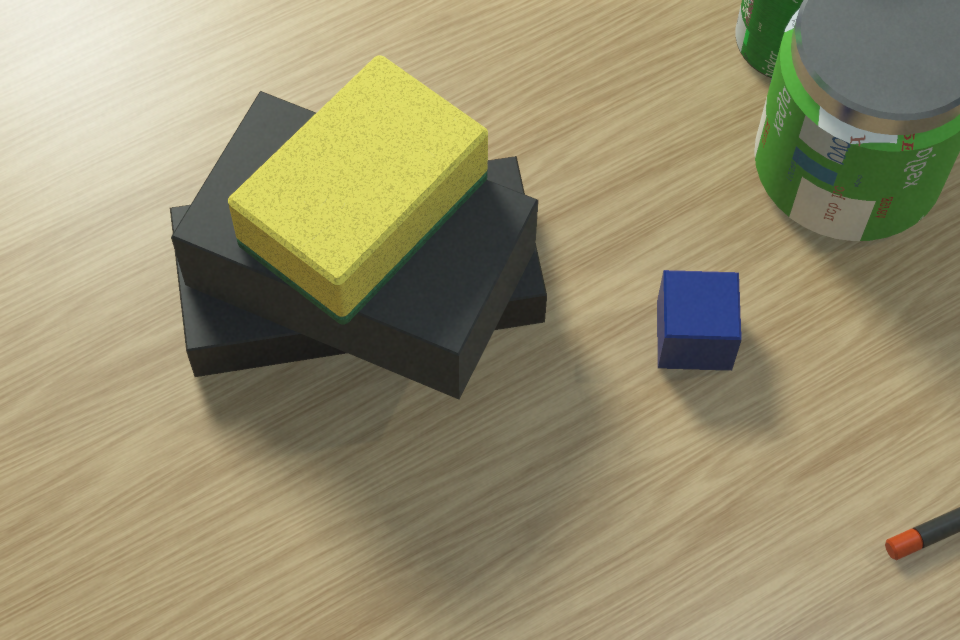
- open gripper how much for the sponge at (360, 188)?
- It measures about 3 in.
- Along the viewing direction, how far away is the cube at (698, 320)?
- Its depth is about 30 in.
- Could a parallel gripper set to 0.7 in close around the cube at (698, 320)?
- no
